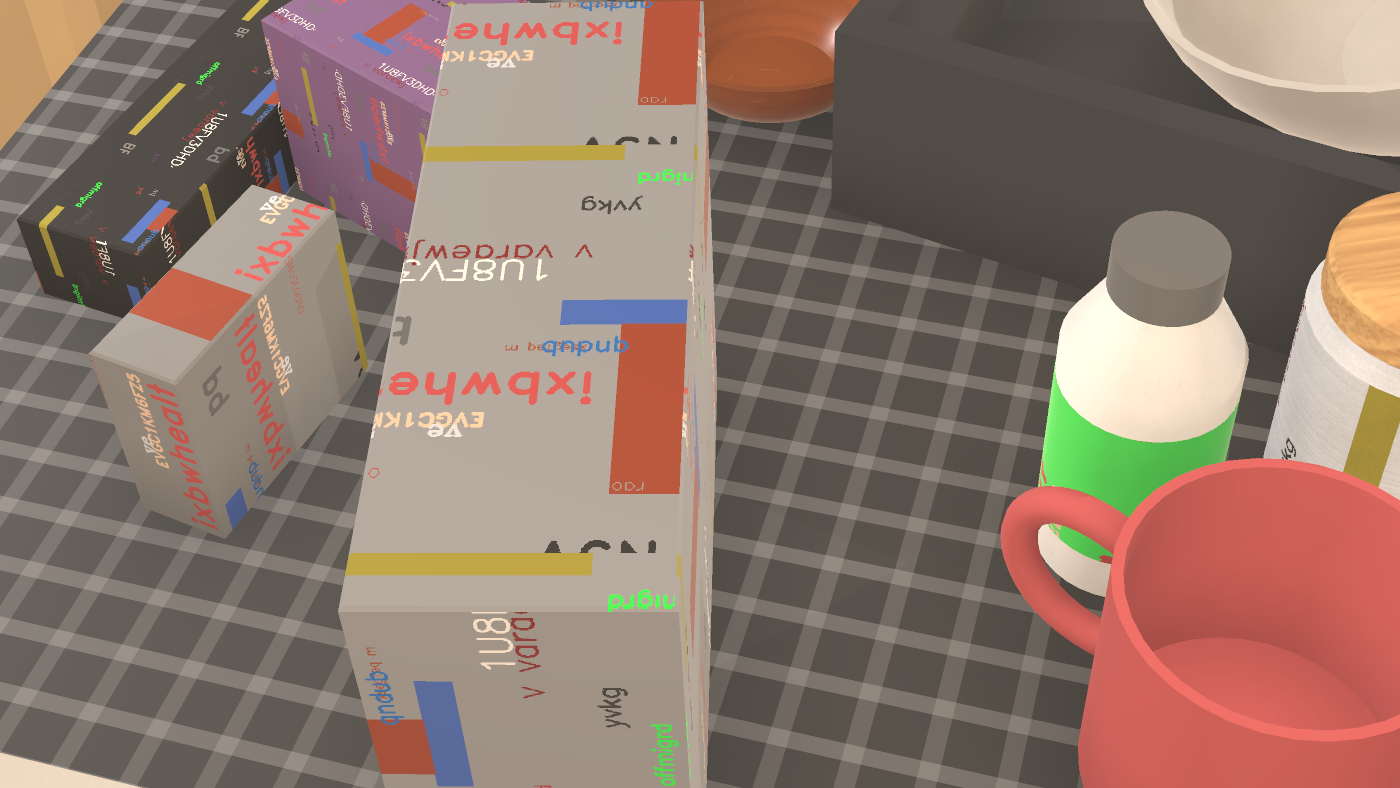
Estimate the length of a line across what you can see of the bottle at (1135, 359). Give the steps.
Actual size ≈ 4.9 cm
Edge pixels: (1058, 342), (1242, 384)
Apparent size = √((1242 - 1058)² + (384 - 342)²) = 189 px
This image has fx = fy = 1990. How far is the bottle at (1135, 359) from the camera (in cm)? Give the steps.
Depth = focal length · actual size / apparent size = 1990 · 4.9 / 189 = 51.6 cm
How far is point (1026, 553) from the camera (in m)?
0.535
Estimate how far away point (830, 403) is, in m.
0.629
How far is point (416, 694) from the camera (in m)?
0.412
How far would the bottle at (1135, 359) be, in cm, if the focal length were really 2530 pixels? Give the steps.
Depth = focal length · actual size / apparent size = 2530 · 4.9 / 189 = 65.6 cm
